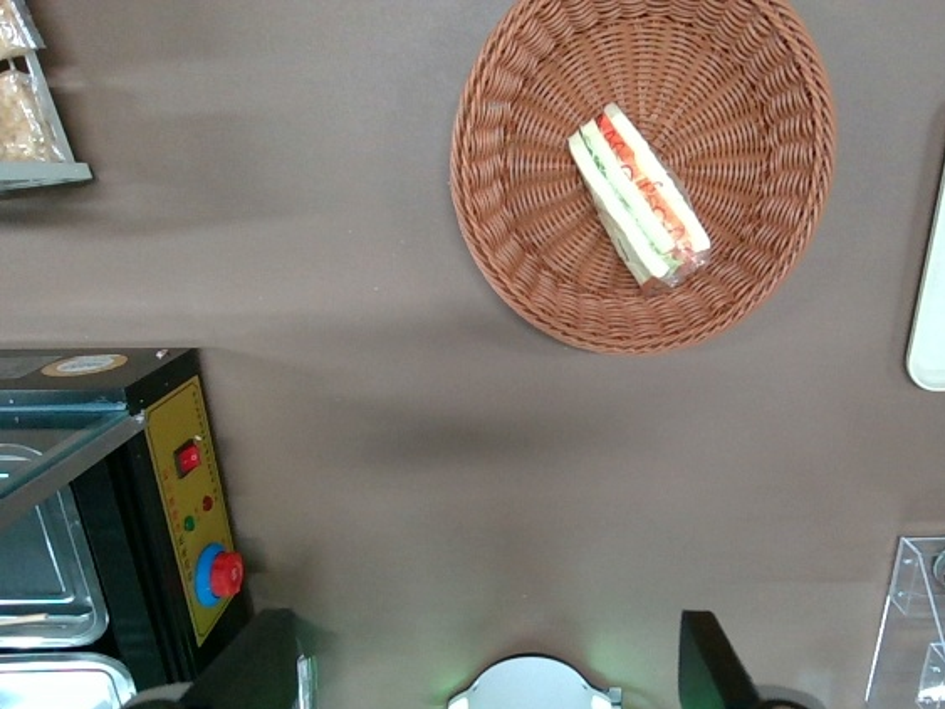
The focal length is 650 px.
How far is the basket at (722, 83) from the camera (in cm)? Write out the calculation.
Physical size ≈ 29.1 cm
Edge pixels: (452, 176), (830, 176)
Size in pixels = 830 - 452 = 378 px
Distance = focal length * physical size / size in pixels = 650 * 29.1 / 378 = 50.0 cm
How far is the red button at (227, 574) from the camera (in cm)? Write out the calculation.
Physical size ≈ 4.0 cm
Edge pixels: (227, 551), (227, 595)
Size in pixels = 595 - 551 = 44 px
Distance = focal length * physical size / size in pixels = 650 * 4.0 / 44 = 59.1 cm
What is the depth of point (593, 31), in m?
0.500
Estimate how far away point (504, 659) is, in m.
0.732
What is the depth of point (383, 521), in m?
0.667
